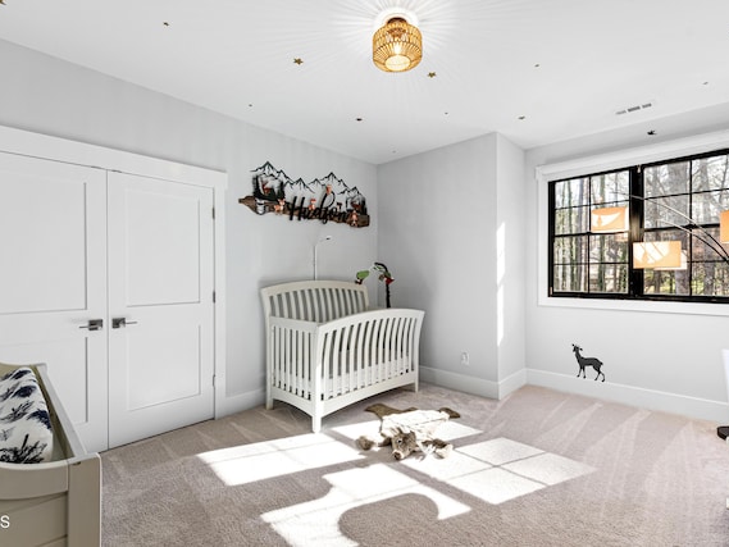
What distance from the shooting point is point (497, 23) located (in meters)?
1.85

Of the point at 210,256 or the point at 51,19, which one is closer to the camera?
the point at 51,19

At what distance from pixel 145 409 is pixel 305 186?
7.25 ft

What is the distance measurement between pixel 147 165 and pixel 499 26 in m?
2.33

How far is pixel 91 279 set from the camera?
2.35m

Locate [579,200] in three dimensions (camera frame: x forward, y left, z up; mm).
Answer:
(3396, -2029, 686)

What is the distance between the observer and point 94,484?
89 cm

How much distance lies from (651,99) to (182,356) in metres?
3.90

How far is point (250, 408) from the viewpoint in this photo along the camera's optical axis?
3.12 meters

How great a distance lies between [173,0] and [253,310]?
2.11m

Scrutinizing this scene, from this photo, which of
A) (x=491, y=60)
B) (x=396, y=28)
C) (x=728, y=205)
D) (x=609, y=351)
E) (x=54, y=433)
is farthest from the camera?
(x=609, y=351)

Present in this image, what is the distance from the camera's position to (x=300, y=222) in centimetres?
352

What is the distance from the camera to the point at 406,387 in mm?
3621

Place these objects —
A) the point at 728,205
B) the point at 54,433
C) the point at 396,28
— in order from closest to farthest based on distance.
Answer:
1. the point at 54,433
2. the point at 396,28
3. the point at 728,205

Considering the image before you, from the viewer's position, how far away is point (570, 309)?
3420 millimetres

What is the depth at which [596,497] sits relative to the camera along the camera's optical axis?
183cm

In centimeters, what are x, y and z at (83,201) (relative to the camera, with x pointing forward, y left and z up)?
(232, 171, 44)

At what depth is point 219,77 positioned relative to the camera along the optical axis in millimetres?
2424

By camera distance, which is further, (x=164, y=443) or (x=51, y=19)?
(x=164, y=443)

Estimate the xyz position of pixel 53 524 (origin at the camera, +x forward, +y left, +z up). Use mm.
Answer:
(858, 699, -566)

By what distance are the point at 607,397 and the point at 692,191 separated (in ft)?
6.05

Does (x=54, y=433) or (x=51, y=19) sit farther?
(x=51, y=19)

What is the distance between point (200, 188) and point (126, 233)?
61 cm
